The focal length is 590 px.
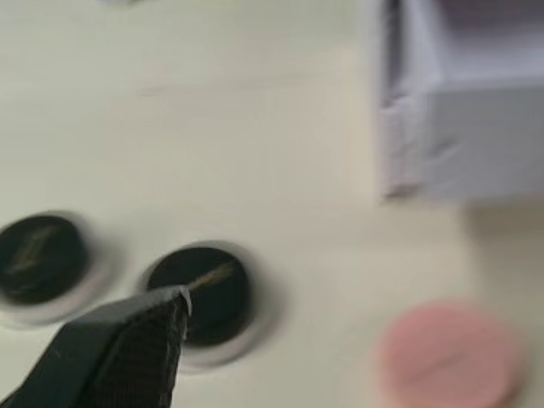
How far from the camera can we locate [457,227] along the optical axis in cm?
29.2

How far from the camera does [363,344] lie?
0.811ft

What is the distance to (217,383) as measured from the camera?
0.800ft

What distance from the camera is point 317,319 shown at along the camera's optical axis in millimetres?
261

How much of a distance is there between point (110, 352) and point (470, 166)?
17.2 centimetres

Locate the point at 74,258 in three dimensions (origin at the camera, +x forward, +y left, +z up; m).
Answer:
(0.290, 0.094, -0.027)

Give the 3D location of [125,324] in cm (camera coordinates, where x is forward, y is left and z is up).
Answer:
(7.6, 1.9, -1.5)

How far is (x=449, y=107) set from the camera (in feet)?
0.649

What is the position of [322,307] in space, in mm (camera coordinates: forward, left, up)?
(266, -23, -48)

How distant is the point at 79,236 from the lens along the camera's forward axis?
0.300 m

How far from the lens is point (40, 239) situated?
0.993ft

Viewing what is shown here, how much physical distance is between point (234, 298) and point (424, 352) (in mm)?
84

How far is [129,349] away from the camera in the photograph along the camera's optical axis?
75 mm

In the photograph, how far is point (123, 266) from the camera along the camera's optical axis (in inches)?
12.07

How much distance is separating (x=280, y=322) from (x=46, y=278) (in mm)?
112
